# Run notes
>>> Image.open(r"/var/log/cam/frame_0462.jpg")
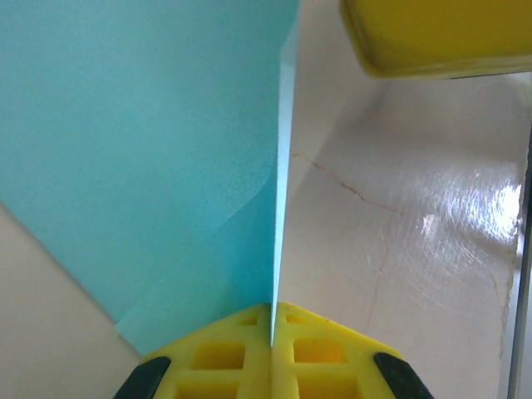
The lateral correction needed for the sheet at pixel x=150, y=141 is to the left.
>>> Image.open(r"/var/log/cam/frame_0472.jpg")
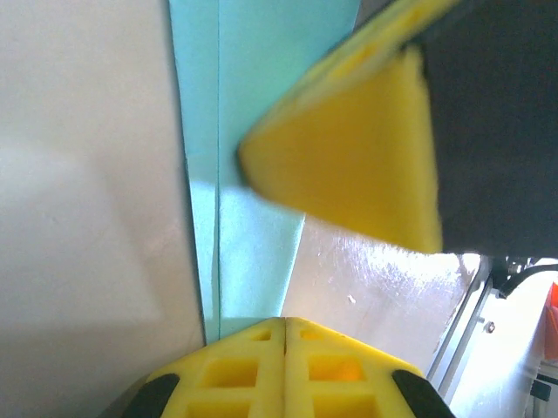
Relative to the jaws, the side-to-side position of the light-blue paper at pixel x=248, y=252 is 1 centimeter to the left.
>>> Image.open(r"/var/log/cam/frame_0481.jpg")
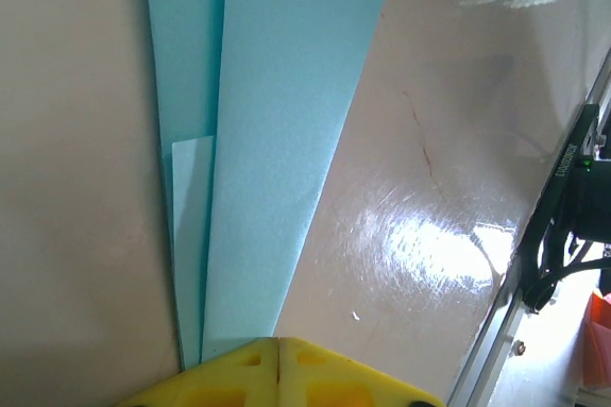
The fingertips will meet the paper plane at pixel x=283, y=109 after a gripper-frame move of 0 centimeters to the right, 5 centimeters up and 2 centimeters forward.
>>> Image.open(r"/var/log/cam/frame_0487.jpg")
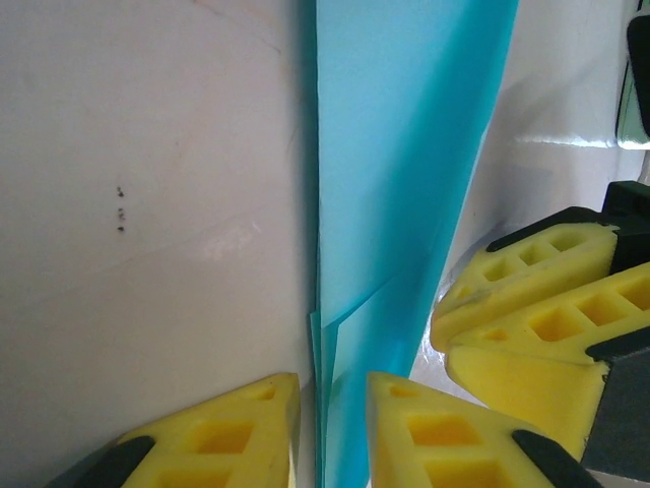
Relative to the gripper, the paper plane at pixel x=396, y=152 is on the right.
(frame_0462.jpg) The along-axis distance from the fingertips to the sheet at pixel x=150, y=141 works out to 2 centimeters.
